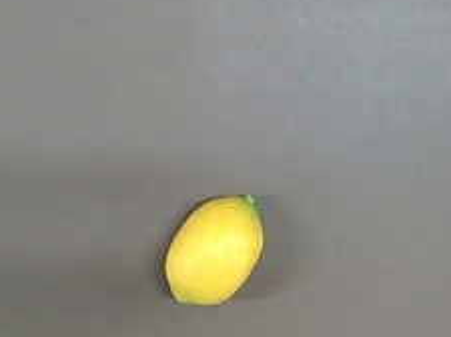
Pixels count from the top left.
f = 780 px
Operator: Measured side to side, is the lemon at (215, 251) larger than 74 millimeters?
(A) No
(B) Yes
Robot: (A) No
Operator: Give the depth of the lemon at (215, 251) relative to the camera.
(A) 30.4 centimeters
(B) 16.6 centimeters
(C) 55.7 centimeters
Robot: (C) 55.7 centimeters
